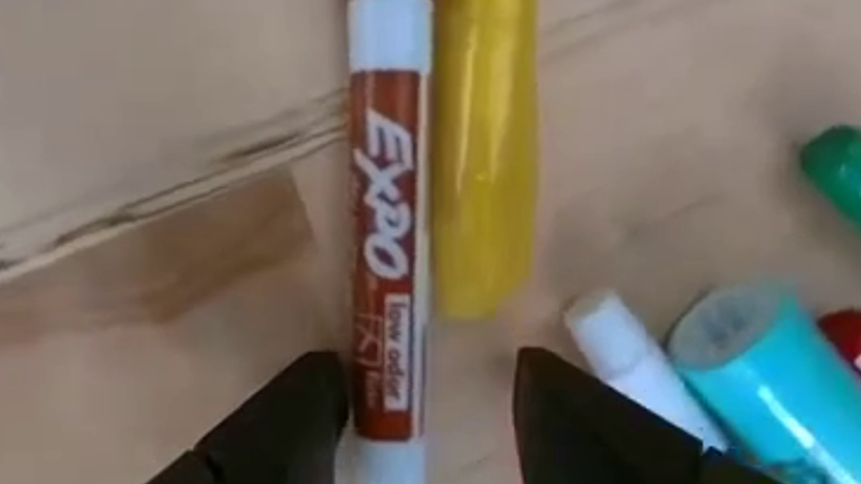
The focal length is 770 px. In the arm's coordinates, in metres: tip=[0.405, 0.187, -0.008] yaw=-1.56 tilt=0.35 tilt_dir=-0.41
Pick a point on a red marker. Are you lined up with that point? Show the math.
Red marker: pixel (383, 249)
Going straight down, the gripper lands at: (423, 381)
Gap right in the picture ≈ -0.008 m
Gap up in the picture ≈ 0.019 m
Picture right, in the arm's axes = (cos(yaw), sin(yaw)) = (cos(-1.56), sin(-1.56)) = (0.011, -1.000)
Picture up, in the arm's axes = (-sin(yaw), cos(yaw)) = (1.000, 0.011)
Move = gap right × picture right + gap up × picture up = -0.008 × (0.011, -1.000) + 0.019 × (1.000, 0.011) = (0.019, 0.008) m
Target = tip + move = (0.405, 0.187) + (0.019, 0.008) = (0.424, 0.195) m
Distance to move = √(0.019² + 0.008²) = 0.021 m
Lined up (within 0.02 m)? 0.021 ≥ 0.02, so no
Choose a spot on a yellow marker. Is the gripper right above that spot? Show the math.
Yellow marker: pixel (489, 60)
Going straight down, the gripper lands at: (423, 381)
Gap right in the picture ≈ 0.006 m
Gap up in the picture ≈ 0.043 m
Picture right, in the arm's axes = (cos(yaw), sin(yaw)) = (cos(-1.56), sin(-1.56)) = (0.011, -1.000)
Picture up, in the arm's axes = (-sin(yaw), cos(yaw)) = (1.000, 0.011)
Move = gap right × picture right + gap up × picture up = 0.006 × (0.011, -1.000) + 0.043 × (1.000, 0.011) = (0.043, -0.006) m
Target = tip + move = (0.405, 0.187) + (0.043, -0.006) = (0.448, 0.181) m
Distance to move = √(0.043² + (-0.006)²) = 0.043 m
Lined up (within 0.02 m)? 0.043 ≥ 0.02, so no
